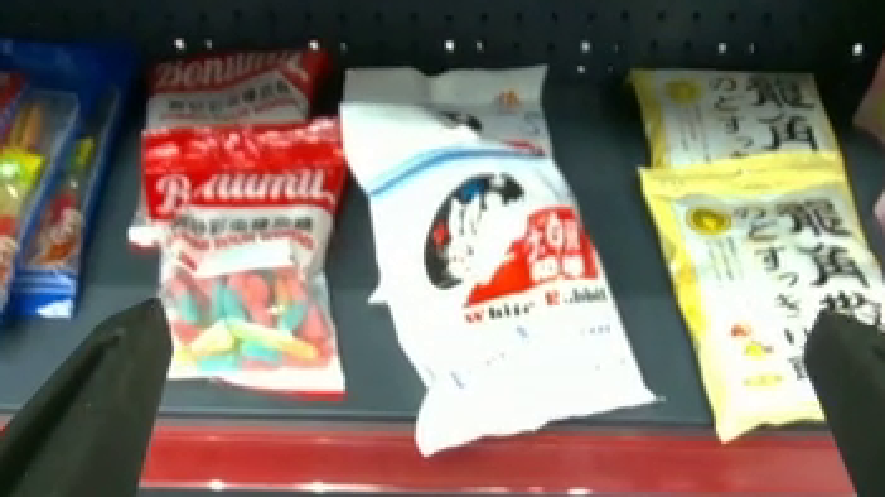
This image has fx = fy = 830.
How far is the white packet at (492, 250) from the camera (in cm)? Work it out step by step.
Physical size ≈ 17.7 cm
Endpoints: (461, 125), (536, 426)
Size in pixels = √((536 - 461)² + (426 - 125)²) = 310 px
Distance from the camera = focal length × physical size / size in pixels = 830 × 17.7 / 310 = 47.4 cm
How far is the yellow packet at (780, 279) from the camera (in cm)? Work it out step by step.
Physical size ≈ 12.2 cm
Endpoints: (682, 310), (870, 252)
Size in pixels = √((870 - 682)² + (310 - 252)²) = 197 px
Distance from the camera = focal length × physical size / size in pixels = 830 × 12.2 / 197 = 51.4 cm
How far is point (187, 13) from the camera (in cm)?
56.0
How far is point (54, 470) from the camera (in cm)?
9.1
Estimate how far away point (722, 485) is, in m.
0.472
